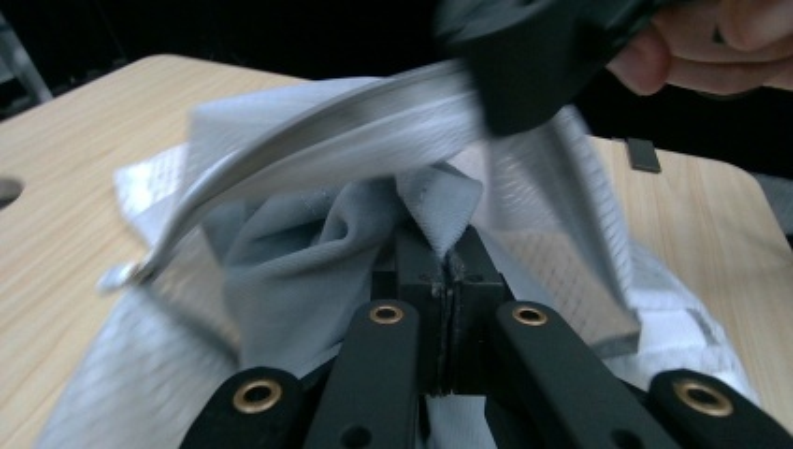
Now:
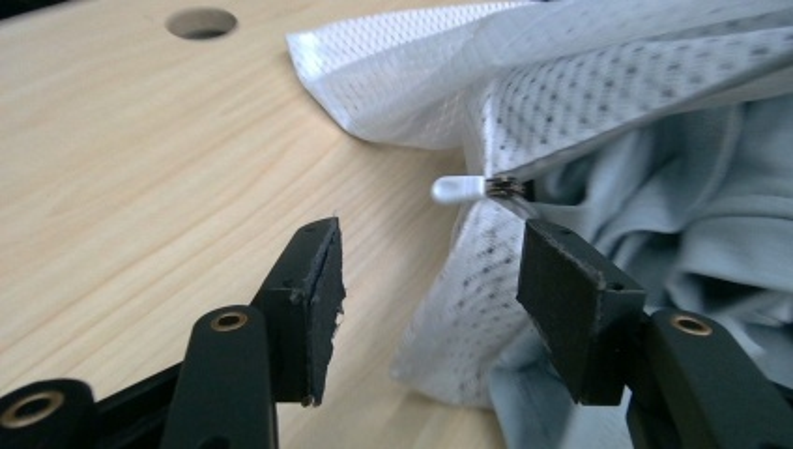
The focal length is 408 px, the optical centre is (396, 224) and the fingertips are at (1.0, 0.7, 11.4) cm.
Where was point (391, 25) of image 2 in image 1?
[208, 147]
